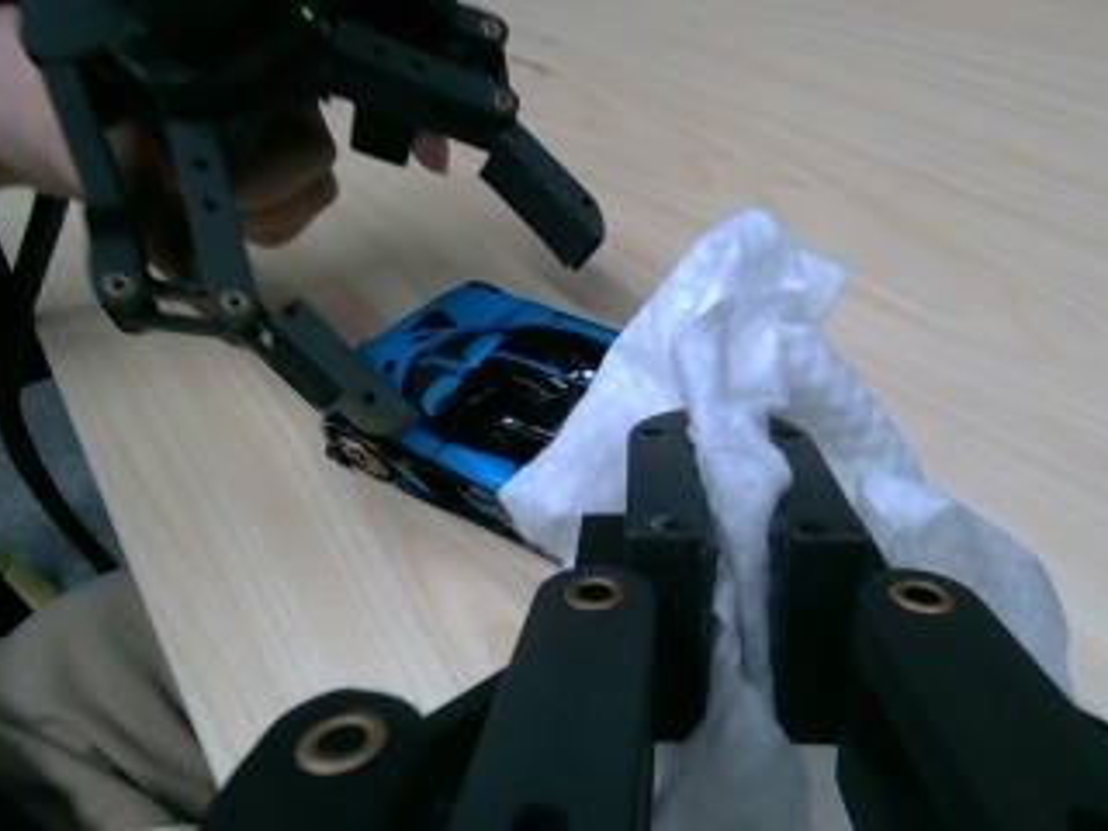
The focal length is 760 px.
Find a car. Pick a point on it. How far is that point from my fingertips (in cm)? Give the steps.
Where the fingertips would meet: at (695, 459), depth ~ 11.2 cm
Car: at (486, 358), depth ~ 21.8 cm
Ahead = object depth - fingertip depth = 21.8 - 11.2 = 10.6 cm
Right of the fingertips ~ -5.2 cm
Down from the fingertips ~ -2.3 cm
Distance = sqrt(ahead**2 + right**2 + down**2) = sqrt(10.6**2 + (-5.2)**2 + (-2.3)**2) = 12.0 cm
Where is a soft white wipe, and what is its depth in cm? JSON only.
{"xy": [721, 354], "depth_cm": 9.8}
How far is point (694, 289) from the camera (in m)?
0.099
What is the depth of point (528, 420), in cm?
20.0
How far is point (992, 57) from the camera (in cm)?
33.0
